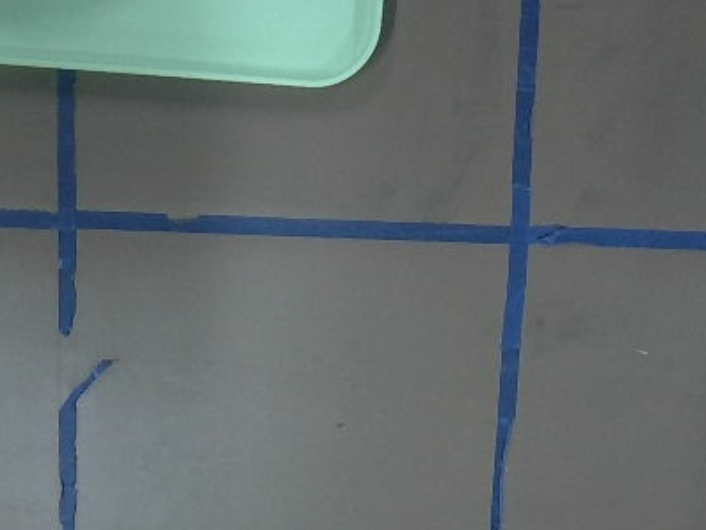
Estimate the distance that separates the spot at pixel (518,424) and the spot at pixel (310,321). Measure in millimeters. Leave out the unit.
128
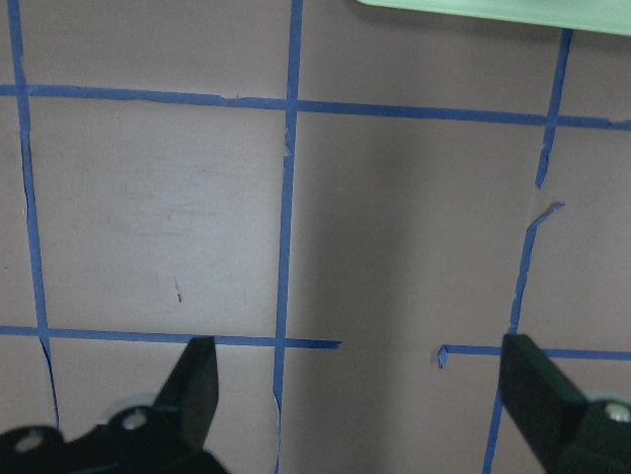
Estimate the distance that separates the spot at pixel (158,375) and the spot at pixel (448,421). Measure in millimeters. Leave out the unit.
310
